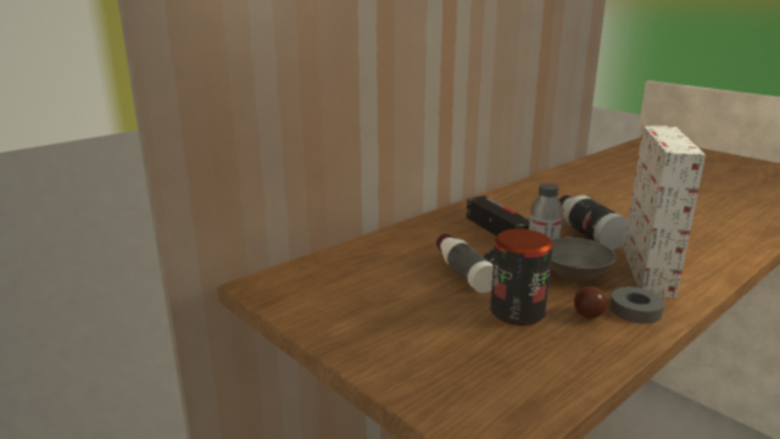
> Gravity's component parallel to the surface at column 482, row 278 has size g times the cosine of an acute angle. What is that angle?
1°
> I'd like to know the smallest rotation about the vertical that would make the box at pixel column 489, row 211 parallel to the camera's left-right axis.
64°
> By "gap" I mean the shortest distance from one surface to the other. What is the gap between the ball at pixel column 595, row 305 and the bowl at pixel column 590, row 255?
5.0 cm
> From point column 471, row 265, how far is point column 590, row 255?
21.1 cm
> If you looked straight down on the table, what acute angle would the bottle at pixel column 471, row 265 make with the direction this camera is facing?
20°
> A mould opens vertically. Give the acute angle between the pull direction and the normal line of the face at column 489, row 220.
89°
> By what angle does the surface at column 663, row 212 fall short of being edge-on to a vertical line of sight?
1°
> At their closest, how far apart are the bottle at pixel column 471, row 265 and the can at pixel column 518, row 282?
2.7 cm
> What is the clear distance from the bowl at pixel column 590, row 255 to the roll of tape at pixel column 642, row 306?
3.6 cm
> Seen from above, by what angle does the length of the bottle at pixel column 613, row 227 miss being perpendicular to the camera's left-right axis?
17°
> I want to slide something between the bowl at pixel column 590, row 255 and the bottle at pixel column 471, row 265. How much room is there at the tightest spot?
8.1 cm
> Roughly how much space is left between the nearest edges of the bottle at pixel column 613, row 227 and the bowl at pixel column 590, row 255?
4.6 cm
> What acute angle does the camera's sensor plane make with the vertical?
22°
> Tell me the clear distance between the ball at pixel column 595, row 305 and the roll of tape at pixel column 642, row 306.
1.6 cm
